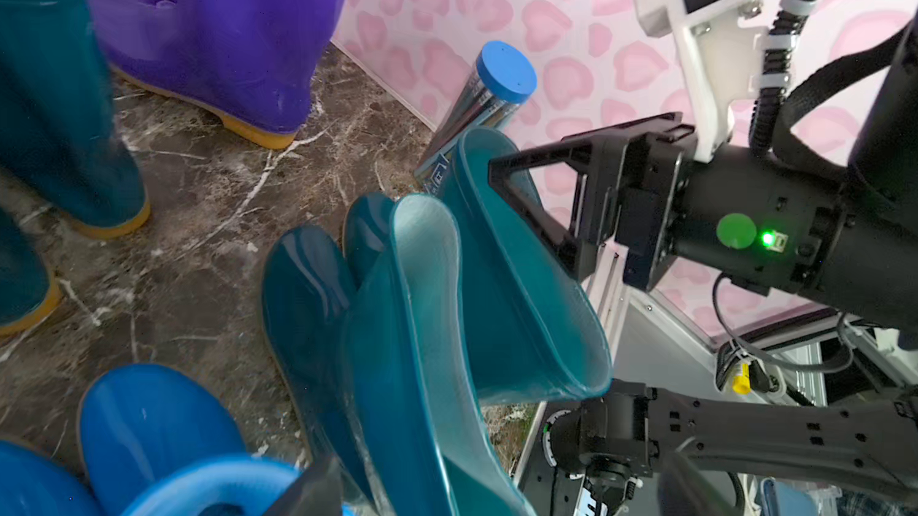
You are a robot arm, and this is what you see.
State the distance between the gripper fingertips and the dark teal boot at (22, 65). (in cm)
=> 28.5 centimetres
State the distance between the gripper fingertips and the purple rain boot at (214, 9). (in cm)
=> 42.6 centimetres
